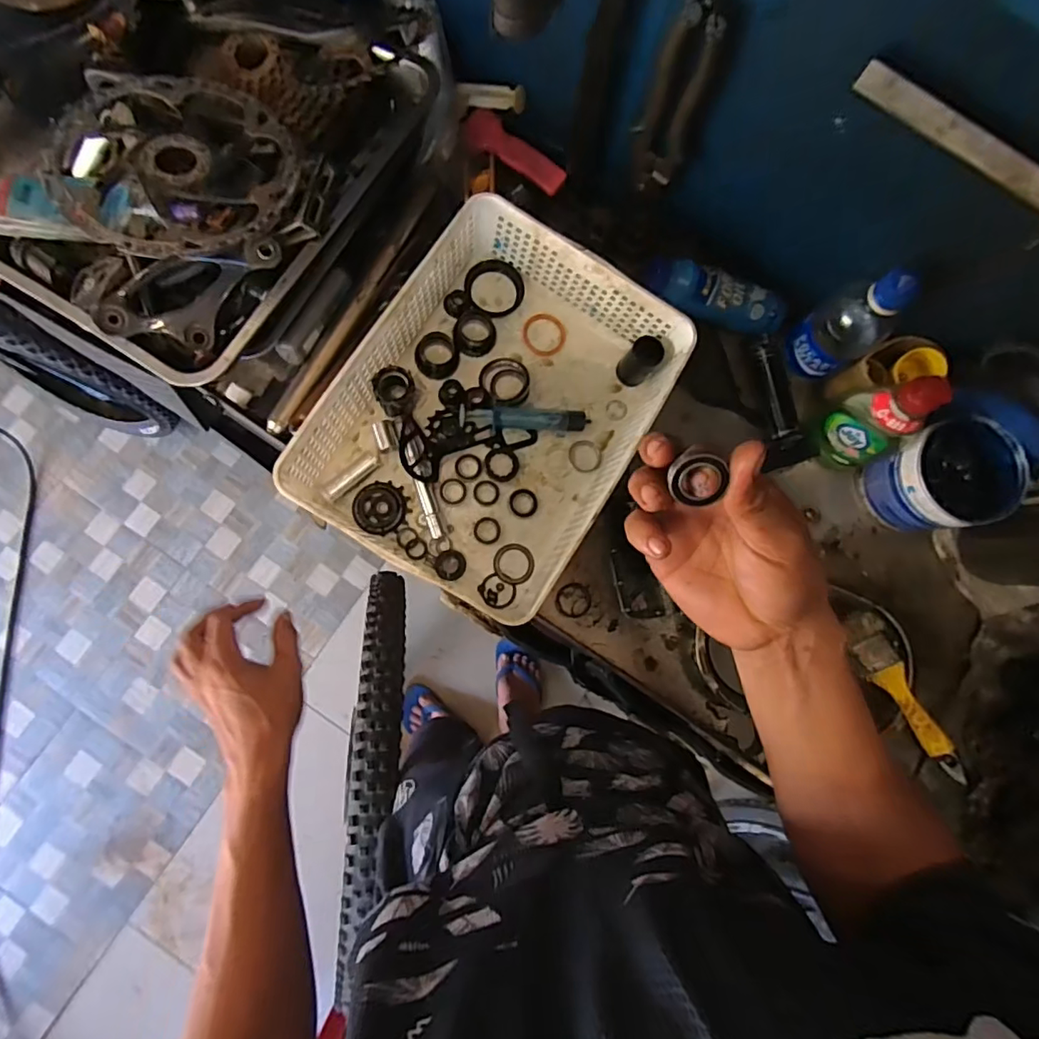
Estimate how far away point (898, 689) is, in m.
0.518
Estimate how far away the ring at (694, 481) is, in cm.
27.4
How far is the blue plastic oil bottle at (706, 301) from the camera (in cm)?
55.1
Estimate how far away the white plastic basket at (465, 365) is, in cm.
52.0
